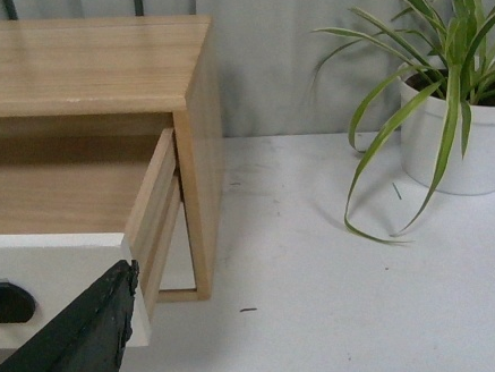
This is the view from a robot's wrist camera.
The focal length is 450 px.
The drawer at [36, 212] sits 309 millimeters from the gripper's fingertips.
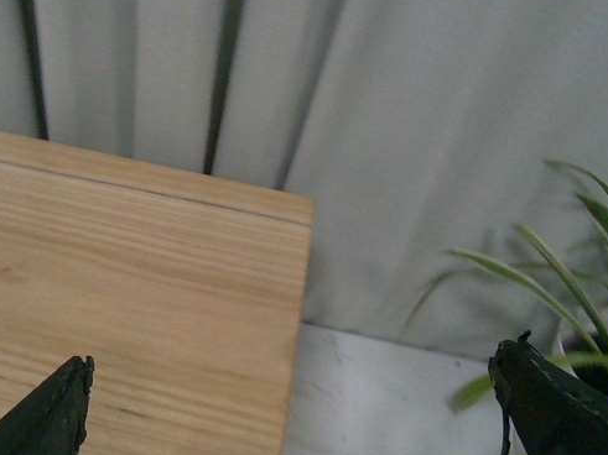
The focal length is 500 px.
The potted spider plant sits 441 millimeters from the gripper's fingertips.
